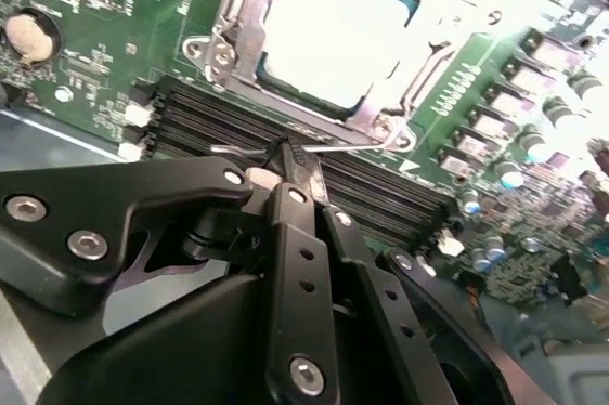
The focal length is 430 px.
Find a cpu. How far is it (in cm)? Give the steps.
Location: (338, 35)
Edges: (273, 10), (393, 63)
Size in the image = sqrt((393 - 273)^2 + (63 - 10)^2) = 131 px
Actual size: about 4.7 cm
Depth = focal length * actual size / size in the image = 430 * 4.7 / 131 = 15.4 cm
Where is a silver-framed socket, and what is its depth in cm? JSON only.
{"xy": [231, 8], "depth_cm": 15.5}
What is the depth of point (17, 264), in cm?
6.8
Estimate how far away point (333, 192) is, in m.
0.205
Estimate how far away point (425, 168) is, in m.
0.189
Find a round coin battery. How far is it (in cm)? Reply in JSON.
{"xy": [30, 35], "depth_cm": 17.6}
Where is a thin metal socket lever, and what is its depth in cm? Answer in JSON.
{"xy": [349, 146], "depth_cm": 18.4}
